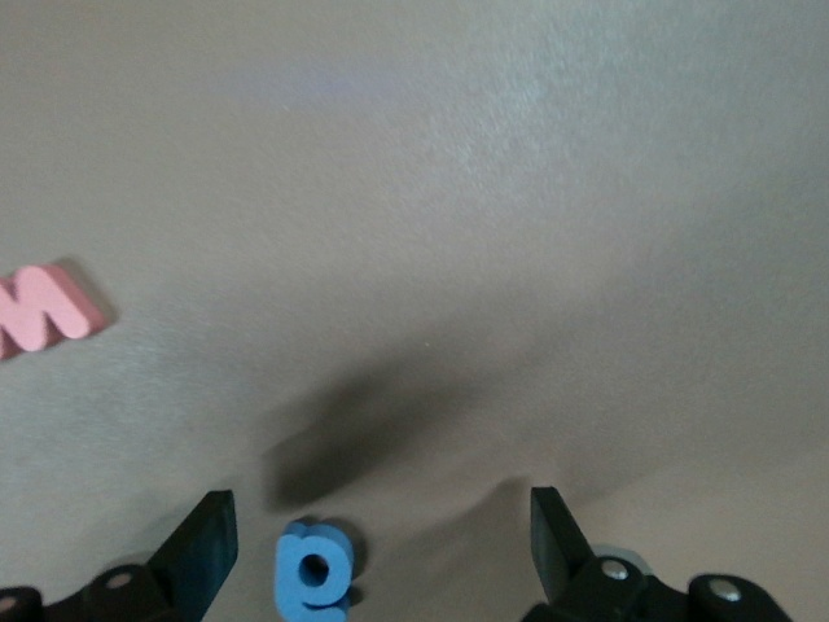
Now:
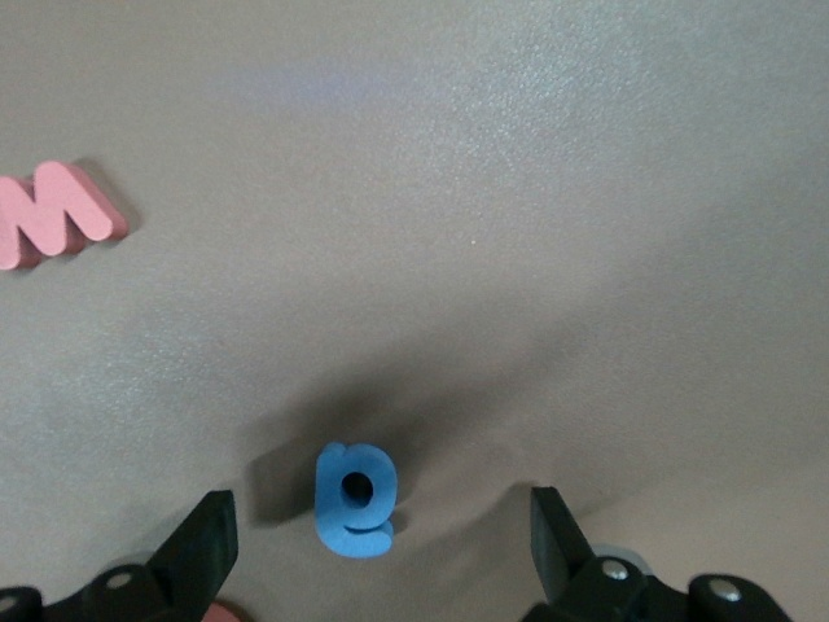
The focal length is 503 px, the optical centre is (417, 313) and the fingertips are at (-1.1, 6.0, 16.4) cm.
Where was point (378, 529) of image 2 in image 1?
[335, 605]
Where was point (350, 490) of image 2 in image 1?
[308, 568]
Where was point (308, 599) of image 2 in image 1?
out of view
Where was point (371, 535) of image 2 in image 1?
[327, 611]
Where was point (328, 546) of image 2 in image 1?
[287, 619]
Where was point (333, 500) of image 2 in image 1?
[291, 580]
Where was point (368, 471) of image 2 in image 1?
[325, 552]
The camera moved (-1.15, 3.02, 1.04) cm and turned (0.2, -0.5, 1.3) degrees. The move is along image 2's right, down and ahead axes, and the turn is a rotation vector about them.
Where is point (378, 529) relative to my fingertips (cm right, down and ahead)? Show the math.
Same point in image 1: (335, 605)
Lens distortion: small
Corrected for the turn = (335, 605) rotated by (-0.2, 0.5, -1.3) degrees = (346, 609)
Disparity in y = 609 - 529 = 80 px
Pixels from centre = 609 - 313 = 296 px
Depth = (focal length * move down - pixels from centre * move ahead) / disparity = (503 * 3.02 - 296 * 1.04) / 80 = (1519.06 - 307.84) / 80 = 1211.22 / 80 = 15.1 cm
Right of the camera = (x - centre x) * depth / focal length = (378 - 417) * 15.1 / 503 = -1.2 cm
Down from the camera = (y - centre y) * depth / focal length = (529 - 313) * 15.1 / 503 = 6.5 cm
Offset = (right, down, depth) - fingertips = (-1.2, 6.5, 15.1) - (-1.1, 6.0, 16.4) = (-0.1, 0.5, -1.3) cm
Is that point where the fingertips would close? yes
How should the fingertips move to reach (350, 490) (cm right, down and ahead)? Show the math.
Same point in image 1: (308, 568)
Lens distortion: small
Corrected for the turn = (308, 568) rotated by (-0.2, 0.5, -1.3) degrees = (318, 572)
Disparity in y = 572 - 490 = 82 px
Pixels from centre = 572 - 313 = 259 px
Depth = (focal length * move down - pixels from centre * move ahead) / disparity = (503 * 3.02 - 259 * 1.04) / 82 = (1519.06 - 269.36) / 82 = 1249.7 / 82 = 15.2 cm
Right of the camera = (x - centre x) * depth / focal length = (350 - 417) * 15.2 / 503 = -2.0 cm
Down from the camera = (y - centre y) * depth / focal length = (490 - 313) * 15.2 / 503 = 5.3 cm
Offset = (right, down, depth) - fingertips = (-2.0, 5.3, 15.2) - (-1.1, 6.0, 16.4) = (-0.9, -0.7, -1.2) cm
Is that point where the fingertips would close? yes
